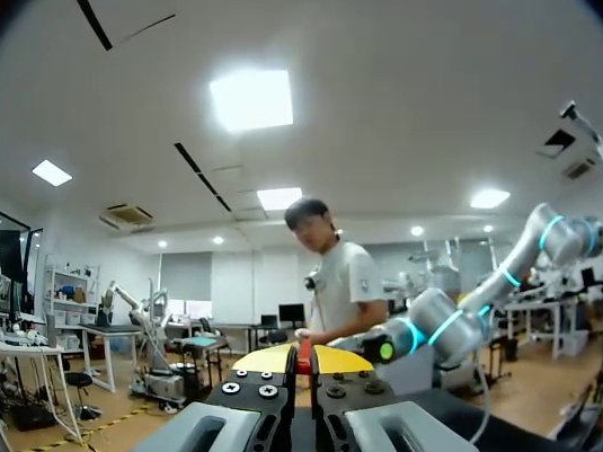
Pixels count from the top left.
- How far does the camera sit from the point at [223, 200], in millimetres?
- 3273 millimetres.
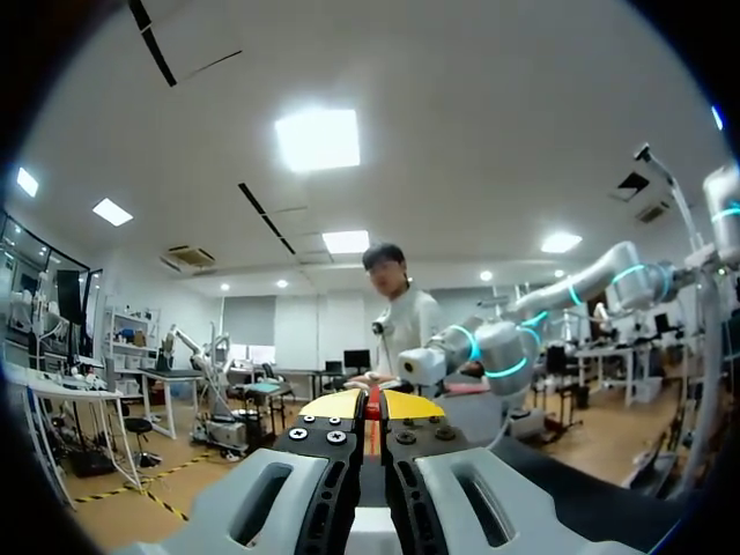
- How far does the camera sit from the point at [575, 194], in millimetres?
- 2066 millimetres.
